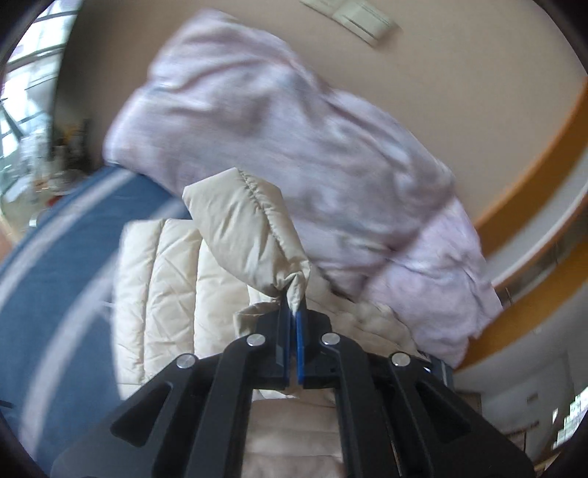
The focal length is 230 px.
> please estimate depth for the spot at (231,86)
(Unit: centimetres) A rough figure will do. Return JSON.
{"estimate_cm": 30}
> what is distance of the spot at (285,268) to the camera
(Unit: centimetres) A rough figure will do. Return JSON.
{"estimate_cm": 12}
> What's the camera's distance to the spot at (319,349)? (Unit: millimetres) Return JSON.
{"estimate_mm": 77}
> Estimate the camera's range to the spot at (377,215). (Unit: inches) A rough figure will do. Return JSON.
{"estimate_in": 16}
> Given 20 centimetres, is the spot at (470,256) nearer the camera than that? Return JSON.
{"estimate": false}
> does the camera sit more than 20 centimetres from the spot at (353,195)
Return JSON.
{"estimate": true}
